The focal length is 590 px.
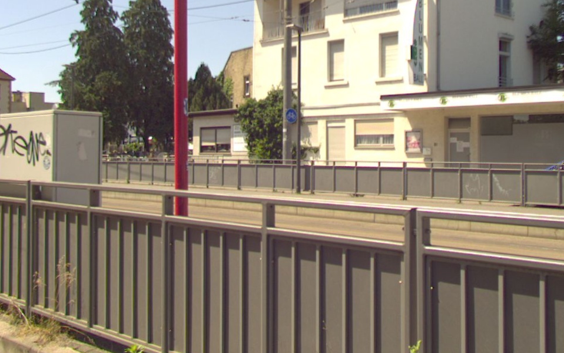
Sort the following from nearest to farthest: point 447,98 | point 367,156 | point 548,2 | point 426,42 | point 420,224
point 420,224 → point 447,98 → point 426,42 → point 367,156 → point 548,2

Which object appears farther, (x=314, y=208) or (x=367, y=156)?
(x=367, y=156)

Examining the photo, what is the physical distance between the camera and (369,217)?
1206 cm

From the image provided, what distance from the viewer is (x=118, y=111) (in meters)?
47.3

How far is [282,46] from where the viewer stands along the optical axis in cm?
3109

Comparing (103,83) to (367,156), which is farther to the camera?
(103,83)

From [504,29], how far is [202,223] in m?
22.3

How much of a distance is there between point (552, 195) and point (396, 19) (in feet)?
52.8

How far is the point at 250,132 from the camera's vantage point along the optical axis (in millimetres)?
31936

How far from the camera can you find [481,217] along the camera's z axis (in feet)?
34.8

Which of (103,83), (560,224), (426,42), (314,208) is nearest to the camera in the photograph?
(560,224)

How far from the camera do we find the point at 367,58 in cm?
2777

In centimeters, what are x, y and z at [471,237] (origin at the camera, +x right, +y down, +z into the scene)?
(328, 101, 1033)

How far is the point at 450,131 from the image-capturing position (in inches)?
1008

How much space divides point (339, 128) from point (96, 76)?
25.8 m

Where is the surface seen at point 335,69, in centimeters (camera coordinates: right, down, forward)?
(268, -519, 2917)

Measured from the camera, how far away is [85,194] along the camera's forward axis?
13.1ft

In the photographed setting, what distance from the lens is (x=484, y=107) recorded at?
78.9 feet

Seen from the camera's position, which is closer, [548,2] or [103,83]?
[548,2]

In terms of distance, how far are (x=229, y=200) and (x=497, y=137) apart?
1402cm

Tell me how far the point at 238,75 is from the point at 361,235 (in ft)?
177

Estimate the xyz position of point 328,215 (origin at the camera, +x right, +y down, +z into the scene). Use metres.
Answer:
(0.99, 0.80, 12.71)

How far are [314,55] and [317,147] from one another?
179 inches
